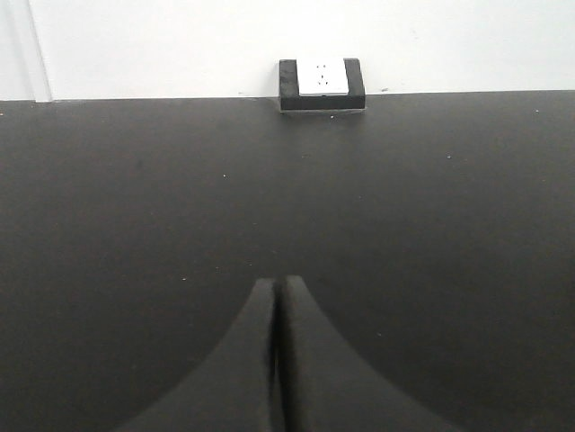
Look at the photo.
distance camera to the spot at x=332, y=166 - 564 mm
depth at the spot at x=286, y=51 - 816 mm
the spot at x=260, y=56 camera depth - 817 mm
camera-to-spot at x=514, y=211 distance - 459 mm
